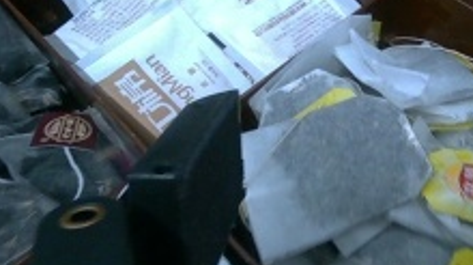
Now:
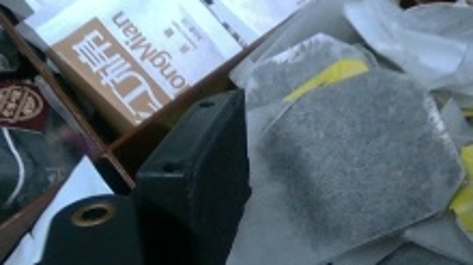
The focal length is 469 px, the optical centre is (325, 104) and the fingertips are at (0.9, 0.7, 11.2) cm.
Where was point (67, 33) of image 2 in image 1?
[110, 72]
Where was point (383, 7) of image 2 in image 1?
[365, 49]
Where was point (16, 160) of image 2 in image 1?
[75, 172]
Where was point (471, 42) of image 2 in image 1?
[433, 73]
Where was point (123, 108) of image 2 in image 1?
[156, 132]
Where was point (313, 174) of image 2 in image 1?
[318, 171]
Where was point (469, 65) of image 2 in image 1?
[432, 91]
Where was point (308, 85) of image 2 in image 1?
[311, 107]
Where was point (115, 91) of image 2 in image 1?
[149, 118]
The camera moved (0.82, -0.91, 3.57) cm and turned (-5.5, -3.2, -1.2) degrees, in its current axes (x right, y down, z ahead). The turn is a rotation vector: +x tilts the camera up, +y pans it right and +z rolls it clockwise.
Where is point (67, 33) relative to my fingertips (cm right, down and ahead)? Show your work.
In image 1: (110, 72)
Lens distortion: small
Corrected for the turn = (110, 72) rotated by (5.5, 3.2, 1.2) degrees = (140, 23)
Parallax in x = 140 − 67 = 73 px
Pixels from centre = 140 − 325 = -185 px
Depth = (focal length × move right − pixels from centre × move ahead) ÷ parallax = (469 × 0.82 − (-185) × 3.57) ÷ 73 = (384.58 − (-660.45)) ÷ 73 = 1045.03 ÷ 73 = 14.3 cm
Right of the camera = (x − centre x) × depth ÷ focal length = (67 − 325) × 14.3 ÷ 469 = -7.9 cm
Down from the camera = (y − centre y) × depth ÷ focal length = (33 − 104) × 14.3 ÷ 469 = -2.2 cm
From the fingertips = (right, down, depth) − fingertips = (-7.9, -2.2, 14.3) − (0.9, 0.7, 11.2) = (-8.8, -2.9, 3.1) cm
If I closed now, would that point be between the fingertips? no
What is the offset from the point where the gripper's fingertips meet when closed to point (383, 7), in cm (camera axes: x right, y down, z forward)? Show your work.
In image 1: (365, 49)
Lens distortion: small
Corrected for the turn = (365, 49) rotated by (5.5, 3.2, 1.2) degrees = (394, 3)
Parallax in x = 394 − 383 = 11 px
Pixels from centre = 394 − 325 = 69 px
Depth = (focal length × move right − pixels from centre × move ahead) ÷ parallax = (469 × 0.82 − 69 × 3.57) ÷ 11 = (384.58 − 246.33) ÷ 11 = 138.25 ÷ 11 = 12.6 cm
Right of the camera = (x − centre x) × depth ÷ focal length = (383 − 325) × 12.6 ÷ 469 = 1.6 cm
Down from the camera = (y − centre y) × depth ÷ focal length = (7 − 104) × 12.6 ÷ 469 = -2.6 cm
From the fingertips = (right, down, depth) − fingertips = (1.6, -2.6, 12.6) − (0.9, 0.7, 11.2) = (0.7, -3.3, 1.4) cm
If I closed now, would that point be between the fingertips? no
